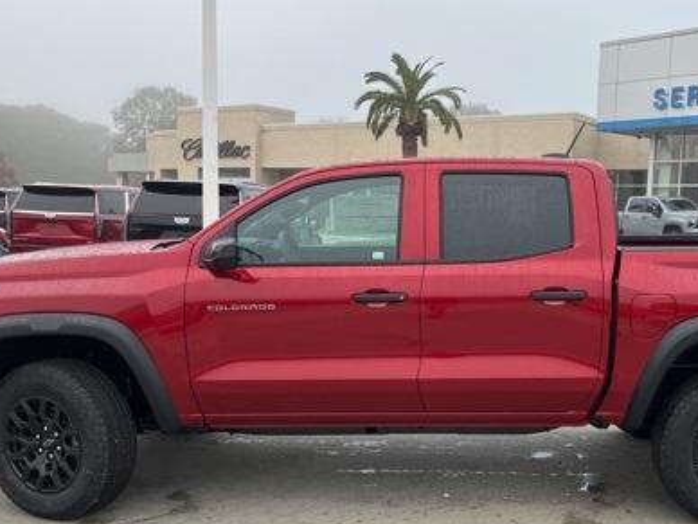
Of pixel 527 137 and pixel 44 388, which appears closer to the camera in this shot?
pixel 44 388

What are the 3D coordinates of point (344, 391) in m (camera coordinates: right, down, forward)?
(-0.02, 0.64, 4.61)

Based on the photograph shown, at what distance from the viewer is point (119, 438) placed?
4.74 meters

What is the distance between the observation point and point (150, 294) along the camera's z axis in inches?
184

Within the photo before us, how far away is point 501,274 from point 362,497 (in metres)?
1.50

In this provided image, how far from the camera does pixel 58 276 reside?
4799mm

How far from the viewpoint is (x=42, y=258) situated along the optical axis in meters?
4.92

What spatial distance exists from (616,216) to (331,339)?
5.08ft

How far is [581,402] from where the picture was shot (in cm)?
456

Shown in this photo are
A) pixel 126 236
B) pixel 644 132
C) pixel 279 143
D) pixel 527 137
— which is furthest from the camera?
pixel 279 143

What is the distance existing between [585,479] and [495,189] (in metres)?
1.86

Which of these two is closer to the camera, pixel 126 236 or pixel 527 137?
pixel 126 236

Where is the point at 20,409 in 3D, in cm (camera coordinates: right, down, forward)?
(-166, 75, 489)

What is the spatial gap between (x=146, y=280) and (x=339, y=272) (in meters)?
0.95

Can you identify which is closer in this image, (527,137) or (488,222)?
(488,222)

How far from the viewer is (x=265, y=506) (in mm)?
4976

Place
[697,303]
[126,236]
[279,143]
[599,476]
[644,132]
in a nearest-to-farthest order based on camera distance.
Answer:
1. [697,303]
2. [599,476]
3. [126,236]
4. [644,132]
5. [279,143]

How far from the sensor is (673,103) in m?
34.4

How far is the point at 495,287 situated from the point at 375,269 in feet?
1.95

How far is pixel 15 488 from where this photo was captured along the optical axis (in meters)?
4.87

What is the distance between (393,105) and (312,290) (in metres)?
35.6

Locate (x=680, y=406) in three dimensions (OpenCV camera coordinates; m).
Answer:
(1.63, 0.70, 4.46)

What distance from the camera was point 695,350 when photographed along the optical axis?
4.51m
